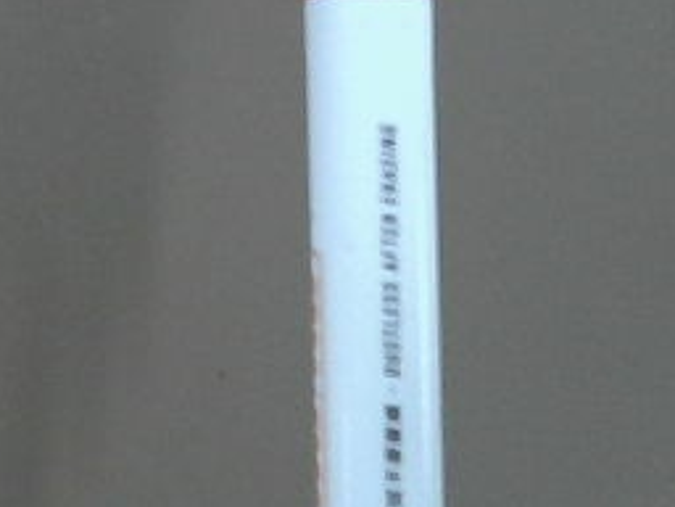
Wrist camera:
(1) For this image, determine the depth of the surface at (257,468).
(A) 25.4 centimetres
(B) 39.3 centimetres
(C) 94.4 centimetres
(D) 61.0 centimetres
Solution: A
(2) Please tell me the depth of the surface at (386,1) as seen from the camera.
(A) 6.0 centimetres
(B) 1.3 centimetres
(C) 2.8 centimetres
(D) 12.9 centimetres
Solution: D
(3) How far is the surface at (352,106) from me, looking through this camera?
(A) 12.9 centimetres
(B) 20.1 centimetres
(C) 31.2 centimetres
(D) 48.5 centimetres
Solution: A
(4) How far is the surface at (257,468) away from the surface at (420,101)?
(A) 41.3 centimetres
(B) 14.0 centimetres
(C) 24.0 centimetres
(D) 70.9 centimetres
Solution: B
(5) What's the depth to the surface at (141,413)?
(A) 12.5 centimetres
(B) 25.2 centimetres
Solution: B
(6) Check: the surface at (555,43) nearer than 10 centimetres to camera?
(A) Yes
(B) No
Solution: B
